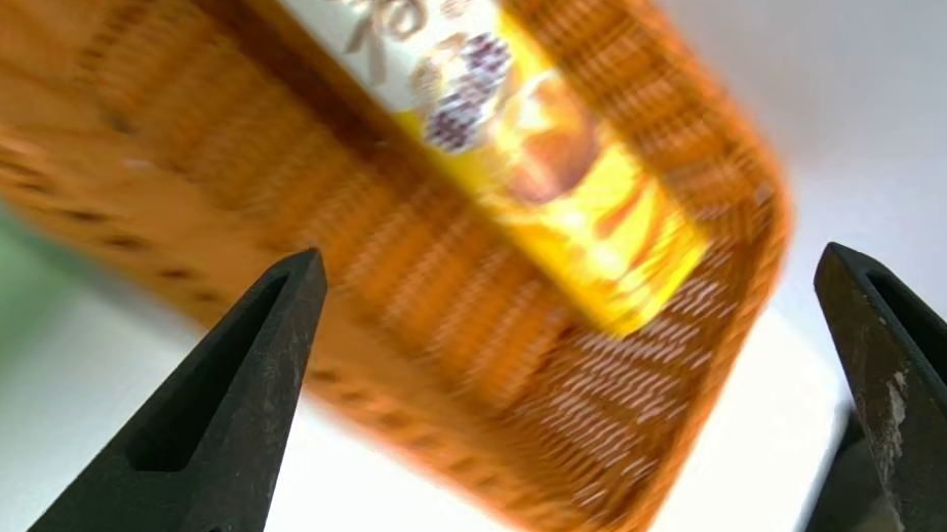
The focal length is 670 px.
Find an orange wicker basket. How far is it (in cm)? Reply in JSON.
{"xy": [486, 355], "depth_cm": 30.6}
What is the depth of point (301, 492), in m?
0.275
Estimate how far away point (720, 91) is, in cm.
27.8
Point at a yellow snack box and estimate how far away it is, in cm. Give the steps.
Pixel: (506, 119)
Edge pixels: (415, 137), (520, 25)
Apparent size = √((520 - 415)² + (137 - 25)²) = 154 px
Physical size ≈ 5.6 cm
Distance from the camera = focal length × physical size / apparent size = 670 × 5.6 / 154 = 24.4 cm
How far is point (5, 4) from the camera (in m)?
0.189
